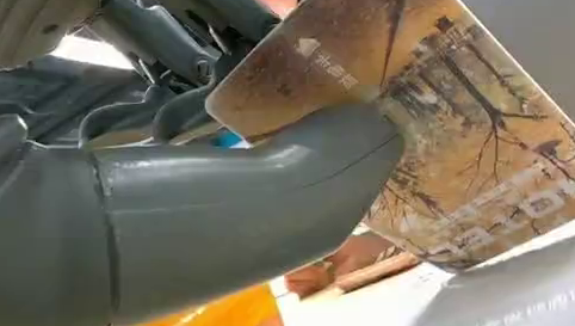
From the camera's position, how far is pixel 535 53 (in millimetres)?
267

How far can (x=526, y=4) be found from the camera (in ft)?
0.869

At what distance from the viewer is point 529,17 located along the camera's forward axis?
10.45 inches

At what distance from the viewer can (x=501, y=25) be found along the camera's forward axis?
27.3cm
